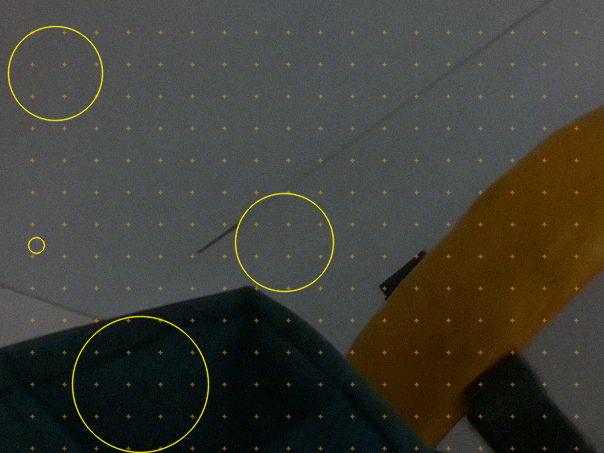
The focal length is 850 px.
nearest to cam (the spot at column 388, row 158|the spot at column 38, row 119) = spot at column 38, row 119
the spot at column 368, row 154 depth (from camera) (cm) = 70.4
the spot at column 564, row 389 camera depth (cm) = 153.0
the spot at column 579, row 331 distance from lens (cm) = 153.4
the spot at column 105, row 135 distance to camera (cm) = 51.1
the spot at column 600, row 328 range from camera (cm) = 152.6
